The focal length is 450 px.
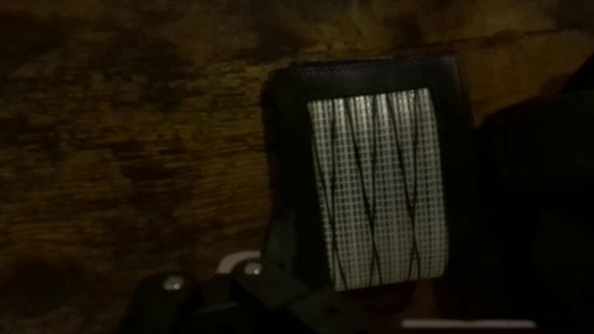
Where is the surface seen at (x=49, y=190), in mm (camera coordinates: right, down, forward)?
(-98, 10, 187)

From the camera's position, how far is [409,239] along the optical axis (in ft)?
0.708

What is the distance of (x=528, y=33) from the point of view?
0.263m

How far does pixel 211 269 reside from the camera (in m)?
0.214

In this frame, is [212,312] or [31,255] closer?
[212,312]

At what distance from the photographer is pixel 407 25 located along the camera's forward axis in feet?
0.765

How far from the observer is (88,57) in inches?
7.32

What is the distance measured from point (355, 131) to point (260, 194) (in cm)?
5.5

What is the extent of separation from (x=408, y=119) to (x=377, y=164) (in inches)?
1.03

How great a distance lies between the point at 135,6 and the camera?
0.623 ft

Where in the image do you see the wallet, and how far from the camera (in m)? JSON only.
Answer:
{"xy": [379, 194], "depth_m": 0.210}

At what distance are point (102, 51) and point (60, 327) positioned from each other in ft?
0.382

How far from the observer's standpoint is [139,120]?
0.640 ft

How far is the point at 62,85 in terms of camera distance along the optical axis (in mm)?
184

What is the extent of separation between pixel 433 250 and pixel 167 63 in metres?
0.153

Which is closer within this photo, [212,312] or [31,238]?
[212,312]

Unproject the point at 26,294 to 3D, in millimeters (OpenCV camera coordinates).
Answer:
(-109, 52, 189)
